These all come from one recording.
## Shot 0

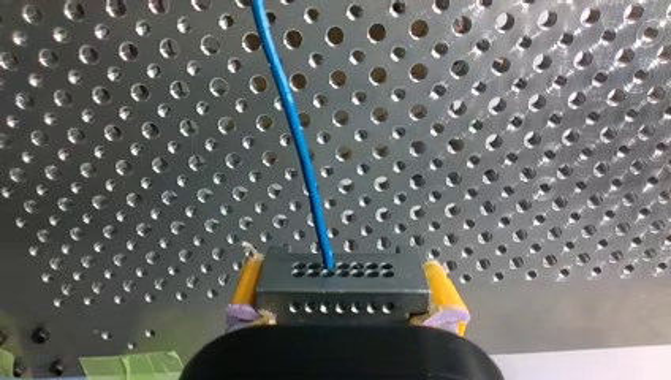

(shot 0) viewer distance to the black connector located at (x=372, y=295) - 11.0cm
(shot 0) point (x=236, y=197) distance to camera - 27.0cm
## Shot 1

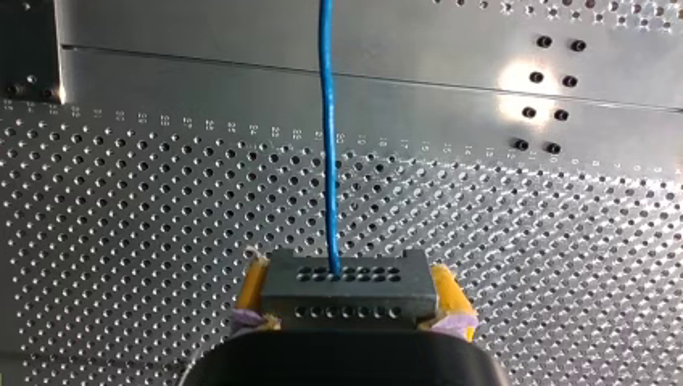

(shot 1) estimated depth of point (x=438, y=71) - 42.8cm
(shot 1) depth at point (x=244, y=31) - 41.7cm
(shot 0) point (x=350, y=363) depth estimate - 7.7cm
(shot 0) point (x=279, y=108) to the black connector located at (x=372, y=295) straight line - 15.6cm
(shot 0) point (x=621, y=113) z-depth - 24.4cm
